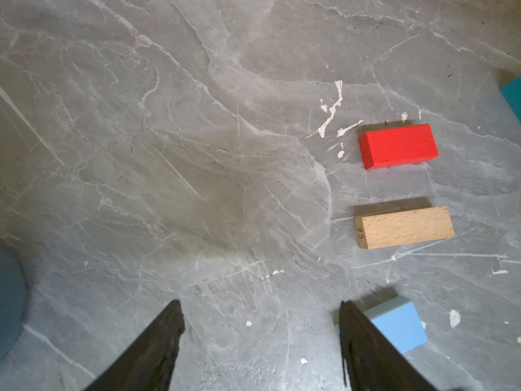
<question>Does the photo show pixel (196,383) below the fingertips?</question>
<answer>Yes.</answer>
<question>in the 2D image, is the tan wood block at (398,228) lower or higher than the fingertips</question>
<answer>Higher.</answer>
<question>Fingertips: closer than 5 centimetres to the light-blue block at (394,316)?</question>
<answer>No.</answer>
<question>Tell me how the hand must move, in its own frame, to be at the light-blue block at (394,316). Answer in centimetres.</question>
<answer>Right 10.2 centimetres, then down 6.3 centimetres, then forward 4.3 centimetres.</answer>
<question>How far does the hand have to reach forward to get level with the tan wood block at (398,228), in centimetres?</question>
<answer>8.1 centimetres.</answer>
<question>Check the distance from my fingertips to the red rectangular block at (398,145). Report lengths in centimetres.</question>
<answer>17.7 centimetres.</answer>
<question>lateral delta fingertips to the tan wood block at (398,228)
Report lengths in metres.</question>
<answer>Right 0.113 metres.</answer>
